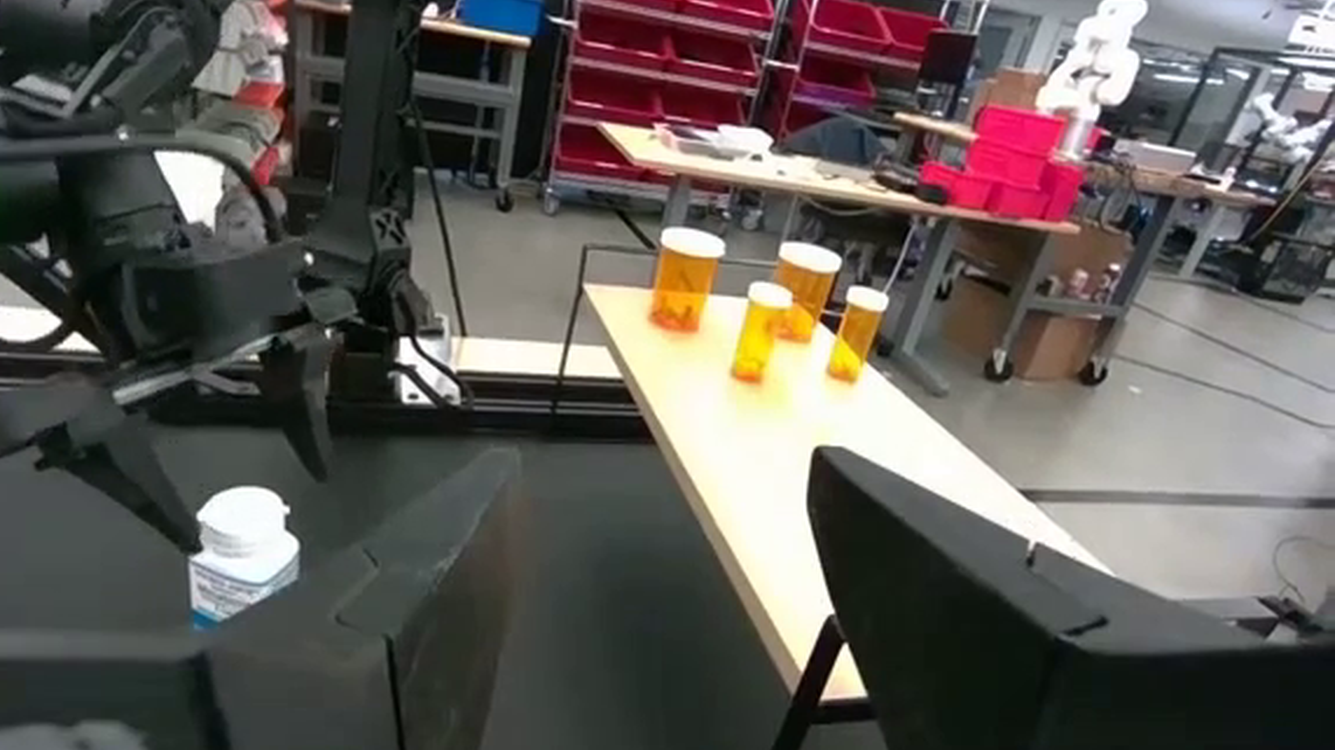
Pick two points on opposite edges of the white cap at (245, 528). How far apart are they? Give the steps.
Physical span ≈ 3.4 cm
Opposite edges: (238, 490), (250, 552)
Apparent span = √((250 − 238)² + (552 − 490)²) = 63 px
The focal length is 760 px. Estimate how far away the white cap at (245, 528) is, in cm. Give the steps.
Depth = focal length × physical span ÷ apparent span = 760 × 3.4 ÷ 63 = 41.0 cm
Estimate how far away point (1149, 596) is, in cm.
6.3
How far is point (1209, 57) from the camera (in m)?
4.398
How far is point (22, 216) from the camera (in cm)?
31.6
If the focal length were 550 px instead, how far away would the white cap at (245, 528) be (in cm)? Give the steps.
Depth = focal length × physical span ÷ apparent span = 550 × 3.4 ÷ 63 = 29.7 cm
